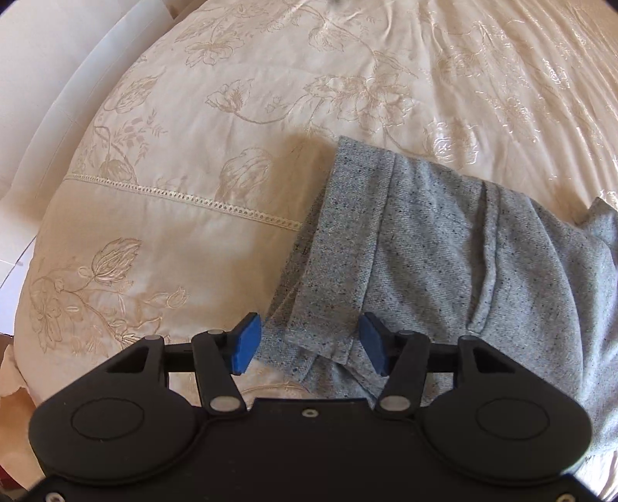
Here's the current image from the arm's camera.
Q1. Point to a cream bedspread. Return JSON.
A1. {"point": [174, 239]}

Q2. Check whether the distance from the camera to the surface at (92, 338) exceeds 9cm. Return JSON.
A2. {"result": true}

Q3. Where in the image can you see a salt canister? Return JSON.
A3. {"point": null}

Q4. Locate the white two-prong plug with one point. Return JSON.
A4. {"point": null}

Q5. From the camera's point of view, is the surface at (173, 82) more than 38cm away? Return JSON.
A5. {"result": false}

